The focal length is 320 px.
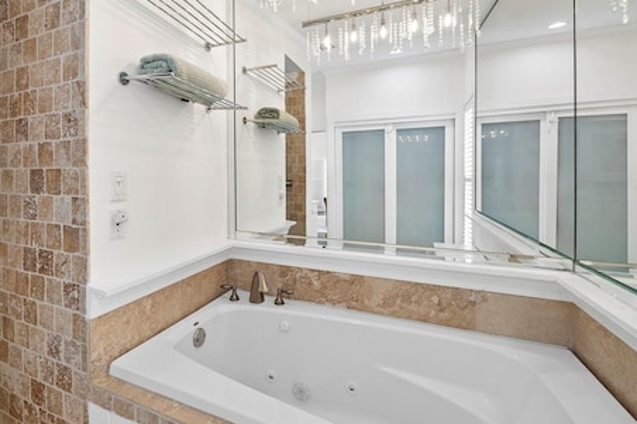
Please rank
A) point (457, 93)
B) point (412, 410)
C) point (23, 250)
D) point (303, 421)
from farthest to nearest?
point (457, 93)
point (412, 410)
point (23, 250)
point (303, 421)

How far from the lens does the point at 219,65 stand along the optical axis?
178 cm

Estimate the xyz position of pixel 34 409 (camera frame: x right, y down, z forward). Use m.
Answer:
(-1.19, 0.82, 1.23)

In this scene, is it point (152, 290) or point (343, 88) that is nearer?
point (152, 290)

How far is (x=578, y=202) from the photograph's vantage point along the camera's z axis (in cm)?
153

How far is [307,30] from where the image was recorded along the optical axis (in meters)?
1.98

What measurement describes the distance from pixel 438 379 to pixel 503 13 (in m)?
1.90

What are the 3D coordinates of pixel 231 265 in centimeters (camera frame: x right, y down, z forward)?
(-55, 31, 191)

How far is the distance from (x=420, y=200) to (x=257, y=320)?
120cm

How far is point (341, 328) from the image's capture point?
1.64 m

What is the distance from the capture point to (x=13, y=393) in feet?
4.14

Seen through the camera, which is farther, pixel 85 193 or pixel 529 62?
pixel 529 62

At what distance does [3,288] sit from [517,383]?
6.99 ft

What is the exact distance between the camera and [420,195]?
2111 mm

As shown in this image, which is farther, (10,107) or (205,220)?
(205,220)

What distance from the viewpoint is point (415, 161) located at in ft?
6.89

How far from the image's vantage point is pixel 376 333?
63.5 inches

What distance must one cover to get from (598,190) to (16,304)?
7.94 feet

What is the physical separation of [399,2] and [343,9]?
0.33 meters

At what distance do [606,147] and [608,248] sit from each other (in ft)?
1.25

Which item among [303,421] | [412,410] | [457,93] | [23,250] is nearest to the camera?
[303,421]

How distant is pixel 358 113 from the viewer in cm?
204

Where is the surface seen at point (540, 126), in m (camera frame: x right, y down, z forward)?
(1.07, -0.45, 1.77)
